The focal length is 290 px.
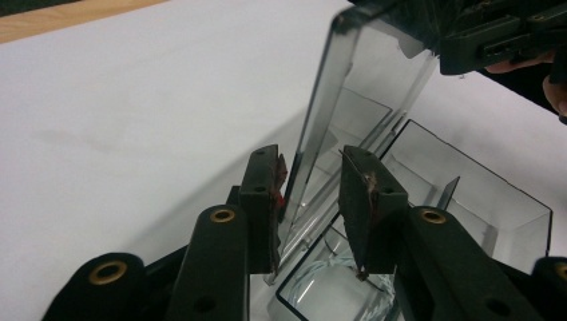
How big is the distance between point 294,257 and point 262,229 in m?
0.081

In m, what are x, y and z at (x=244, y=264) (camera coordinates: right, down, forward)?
(-0.008, 0.021, 0.059)

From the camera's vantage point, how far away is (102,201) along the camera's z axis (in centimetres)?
19.2

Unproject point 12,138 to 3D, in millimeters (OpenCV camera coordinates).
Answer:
(-195, -16, 207)

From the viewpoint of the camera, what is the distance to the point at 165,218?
0.194 metres

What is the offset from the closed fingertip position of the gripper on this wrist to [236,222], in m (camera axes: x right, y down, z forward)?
(-0.021, 0.008, -0.042)

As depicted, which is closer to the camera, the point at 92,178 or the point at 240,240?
the point at 240,240

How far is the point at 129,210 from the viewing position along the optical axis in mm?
192

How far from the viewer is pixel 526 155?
0.321 metres

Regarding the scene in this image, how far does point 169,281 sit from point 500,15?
25.1cm

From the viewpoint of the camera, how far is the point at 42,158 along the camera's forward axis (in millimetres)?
202

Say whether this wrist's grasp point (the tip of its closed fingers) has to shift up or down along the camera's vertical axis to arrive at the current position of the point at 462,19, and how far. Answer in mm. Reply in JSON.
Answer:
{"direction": "up", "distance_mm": 98}

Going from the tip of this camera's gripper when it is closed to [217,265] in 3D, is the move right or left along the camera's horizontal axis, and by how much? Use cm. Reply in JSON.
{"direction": "left", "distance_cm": 2.3}

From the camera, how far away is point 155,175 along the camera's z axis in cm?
21.2

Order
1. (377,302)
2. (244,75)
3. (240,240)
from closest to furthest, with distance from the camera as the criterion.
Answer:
(240,240) → (377,302) → (244,75)

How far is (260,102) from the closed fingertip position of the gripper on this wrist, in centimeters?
18.5

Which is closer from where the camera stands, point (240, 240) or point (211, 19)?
point (240, 240)

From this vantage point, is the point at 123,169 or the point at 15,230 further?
the point at 123,169

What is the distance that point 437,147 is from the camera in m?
0.239

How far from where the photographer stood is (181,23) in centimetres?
33.9

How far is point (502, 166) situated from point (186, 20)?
0.389m

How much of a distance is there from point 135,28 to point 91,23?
0.043 m

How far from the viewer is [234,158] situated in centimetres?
23.6

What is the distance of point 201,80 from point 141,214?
14.8cm

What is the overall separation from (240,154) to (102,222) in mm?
107

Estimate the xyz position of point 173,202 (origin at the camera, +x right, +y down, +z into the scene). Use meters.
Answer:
(-0.077, 0.029, 0.202)

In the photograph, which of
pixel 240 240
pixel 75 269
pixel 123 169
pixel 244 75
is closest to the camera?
pixel 240 240
